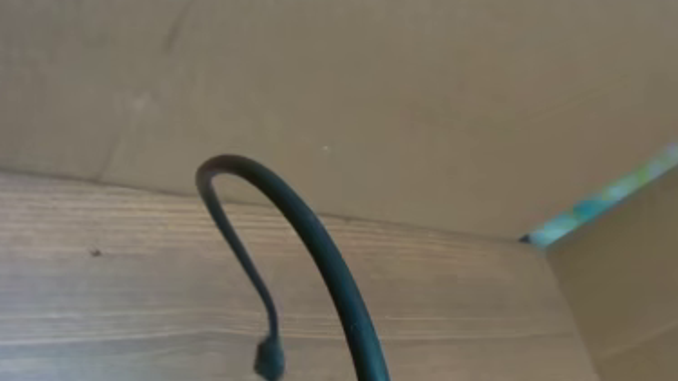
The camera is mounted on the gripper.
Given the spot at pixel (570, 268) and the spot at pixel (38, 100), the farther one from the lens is the spot at pixel (570, 268).
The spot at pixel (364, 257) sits 0.74 meters from the camera.
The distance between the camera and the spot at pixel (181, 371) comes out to 0.52 meters.
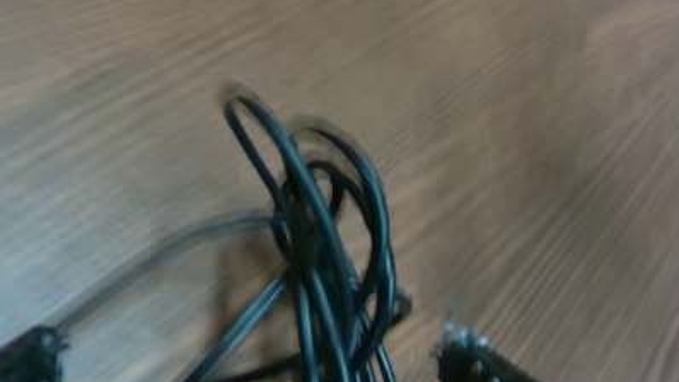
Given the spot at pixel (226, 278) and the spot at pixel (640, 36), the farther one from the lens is the spot at pixel (640, 36).
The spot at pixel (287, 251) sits 0.25 meters from the camera.
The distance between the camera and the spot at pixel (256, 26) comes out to 0.30 meters.
